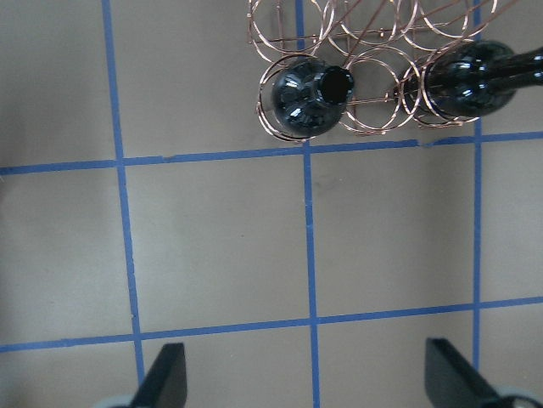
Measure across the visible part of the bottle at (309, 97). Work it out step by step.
Real size ≈ 6.8 cm
Endpoints: (296, 134), (323, 62)
Size in pixels = √((323 − 296)² + (134 − 62)²) = 77 px
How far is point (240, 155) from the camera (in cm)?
51.7
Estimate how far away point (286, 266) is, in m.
0.540
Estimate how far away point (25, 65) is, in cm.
48.6
